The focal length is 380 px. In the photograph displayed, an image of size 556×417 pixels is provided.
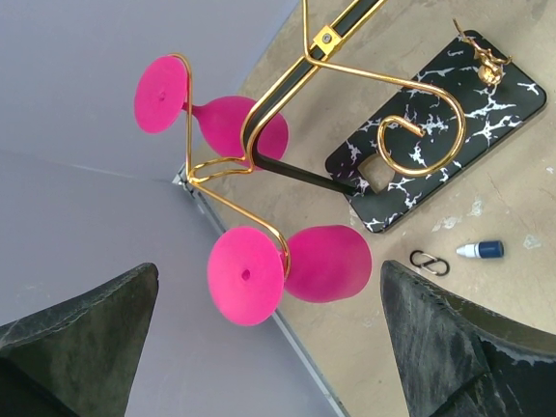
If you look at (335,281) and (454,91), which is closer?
(335,281)

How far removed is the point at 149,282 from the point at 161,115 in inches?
9.91

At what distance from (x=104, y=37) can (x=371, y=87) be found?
0.394m

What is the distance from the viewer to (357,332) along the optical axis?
0.537 metres

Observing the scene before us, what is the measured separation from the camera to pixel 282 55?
0.662m

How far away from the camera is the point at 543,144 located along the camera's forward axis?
16.60 inches

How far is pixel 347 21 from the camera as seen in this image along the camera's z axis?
0.269 metres

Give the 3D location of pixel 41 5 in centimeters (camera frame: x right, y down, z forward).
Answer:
(-29.7, -25.6, 47.5)

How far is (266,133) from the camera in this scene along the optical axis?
0.441 m

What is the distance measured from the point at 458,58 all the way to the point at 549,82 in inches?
4.18

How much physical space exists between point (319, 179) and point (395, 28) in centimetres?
27.2

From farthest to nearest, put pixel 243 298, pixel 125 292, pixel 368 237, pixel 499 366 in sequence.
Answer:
pixel 368 237 > pixel 243 298 > pixel 125 292 > pixel 499 366

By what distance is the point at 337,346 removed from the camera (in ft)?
1.818

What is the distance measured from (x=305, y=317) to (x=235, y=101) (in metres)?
0.348

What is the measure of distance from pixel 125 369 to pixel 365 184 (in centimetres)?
45.2

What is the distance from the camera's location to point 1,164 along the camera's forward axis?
55.2cm

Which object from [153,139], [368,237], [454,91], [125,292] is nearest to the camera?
[125,292]

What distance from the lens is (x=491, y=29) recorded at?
46.3 centimetres

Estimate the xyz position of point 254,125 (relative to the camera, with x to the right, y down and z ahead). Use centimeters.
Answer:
(-2.0, -6.9, 31.4)

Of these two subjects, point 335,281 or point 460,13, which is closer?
point 335,281

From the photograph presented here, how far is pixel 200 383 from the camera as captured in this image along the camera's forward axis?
1.599 ft

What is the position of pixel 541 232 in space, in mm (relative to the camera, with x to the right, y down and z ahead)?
(301, 27, 417)
